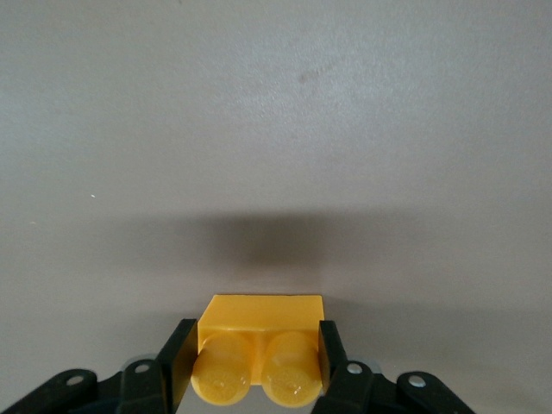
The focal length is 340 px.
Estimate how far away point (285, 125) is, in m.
0.174
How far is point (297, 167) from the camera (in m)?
0.178
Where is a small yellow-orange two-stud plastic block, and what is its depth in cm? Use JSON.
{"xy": [257, 340], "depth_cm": 15.2}
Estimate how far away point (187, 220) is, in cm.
18.6
